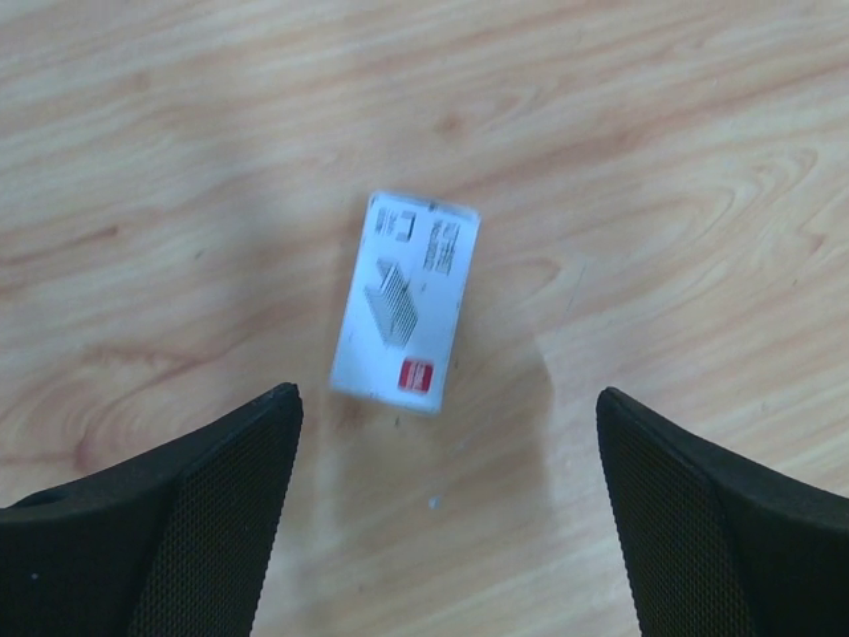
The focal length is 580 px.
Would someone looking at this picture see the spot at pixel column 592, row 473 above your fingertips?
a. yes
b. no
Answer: b. no
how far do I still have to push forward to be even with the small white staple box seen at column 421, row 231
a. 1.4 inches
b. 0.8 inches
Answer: a. 1.4 inches
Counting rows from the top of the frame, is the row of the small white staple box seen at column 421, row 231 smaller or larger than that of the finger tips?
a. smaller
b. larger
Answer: a. smaller
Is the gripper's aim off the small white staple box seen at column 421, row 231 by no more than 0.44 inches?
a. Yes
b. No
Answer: b. No
